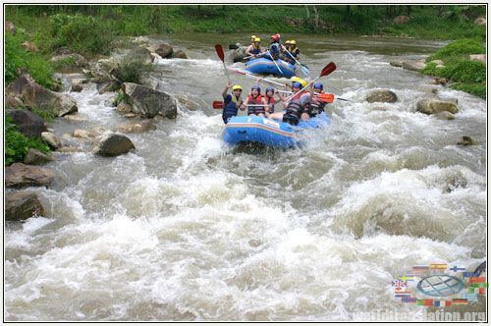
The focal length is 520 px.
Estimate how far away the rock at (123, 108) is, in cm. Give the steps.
Edges: (117, 104), (130, 112)
True span ≈ 33.9 cm
Span in pixels = sqrt((130 - 117)^2 + (112 - 104)^2) = 15 px
Distance = focal length * true span / span in pixels = 520 * 33.9 / 15 = 1175.2 cm
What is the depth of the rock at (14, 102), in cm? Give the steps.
Edges: (5, 103), (23, 103)
True span ≈ 35.7 cm
Span in pixels = 23 - 5 = 18 px
Distance = focal length * true span / span in pixels = 520 * 35.7 / 18 = 1031.3 cm
